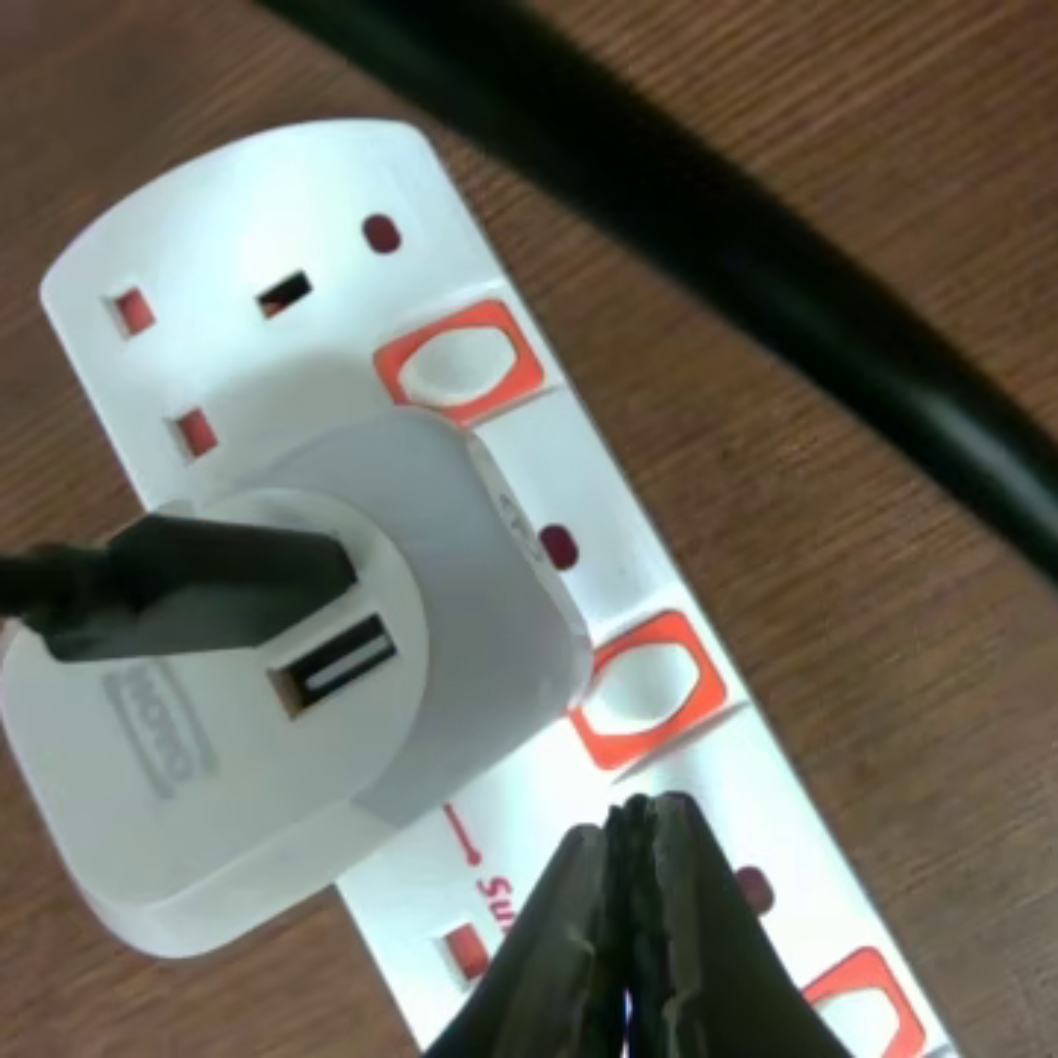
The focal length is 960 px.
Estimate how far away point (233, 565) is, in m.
0.083
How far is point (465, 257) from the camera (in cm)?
14.6
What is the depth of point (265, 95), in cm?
17.5
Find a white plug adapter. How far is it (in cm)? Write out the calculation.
Location: (227, 765)
Edge pixels: (42, 812), (529, 534)
Size in the image = √((529 - 42)² + (812 - 534)²) = 561 px
True size ≈ 6.4 cm
Depth = focal length × true size / size in the image = 960 × 6.4 / 561 = 11.0 cm
